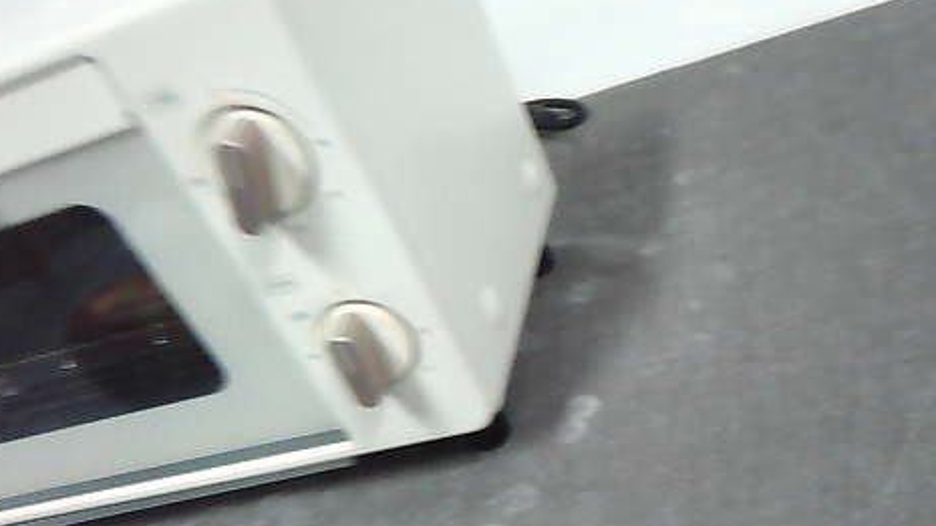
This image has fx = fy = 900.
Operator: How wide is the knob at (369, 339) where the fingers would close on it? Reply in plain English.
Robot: The knob at (369, 339) is roughly 2.9 cm across.
